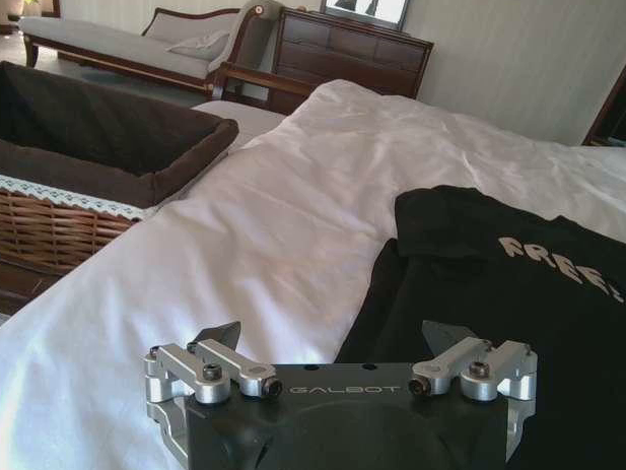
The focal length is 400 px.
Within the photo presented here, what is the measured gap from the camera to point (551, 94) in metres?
3.25

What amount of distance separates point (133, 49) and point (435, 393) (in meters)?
3.32

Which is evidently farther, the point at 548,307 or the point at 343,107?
the point at 343,107

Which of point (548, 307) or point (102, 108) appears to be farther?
point (102, 108)

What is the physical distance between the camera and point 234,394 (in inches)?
4.96

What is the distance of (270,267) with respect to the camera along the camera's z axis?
1.228ft

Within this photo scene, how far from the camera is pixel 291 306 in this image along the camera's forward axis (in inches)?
13.45

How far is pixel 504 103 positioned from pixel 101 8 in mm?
3511

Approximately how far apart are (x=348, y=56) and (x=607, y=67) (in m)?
2.04

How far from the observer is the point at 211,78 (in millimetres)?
2832

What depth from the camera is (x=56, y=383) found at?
9.36 inches

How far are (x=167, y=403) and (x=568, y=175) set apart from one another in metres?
1.28

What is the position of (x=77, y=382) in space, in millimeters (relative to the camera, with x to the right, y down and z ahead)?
(-144, 90, 241)

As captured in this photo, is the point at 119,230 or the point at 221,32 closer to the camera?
the point at 119,230

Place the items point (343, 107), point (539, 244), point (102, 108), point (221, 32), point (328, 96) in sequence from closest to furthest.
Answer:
point (539, 244) < point (102, 108) < point (343, 107) < point (328, 96) < point (221, 32)

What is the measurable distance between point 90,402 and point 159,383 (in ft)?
0.37

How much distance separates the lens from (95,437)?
8.86 inches

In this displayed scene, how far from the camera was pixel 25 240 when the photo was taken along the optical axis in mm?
452

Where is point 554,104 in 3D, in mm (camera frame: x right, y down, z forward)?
(1979, -1074, 3269)

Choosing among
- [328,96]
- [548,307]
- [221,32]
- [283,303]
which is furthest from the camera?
[221,32]

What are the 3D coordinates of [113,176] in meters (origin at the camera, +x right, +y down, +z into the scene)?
(-0.198, -0.058, 0.394)

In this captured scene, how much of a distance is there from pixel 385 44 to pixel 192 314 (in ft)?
9.81

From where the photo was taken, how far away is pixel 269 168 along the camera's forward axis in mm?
549
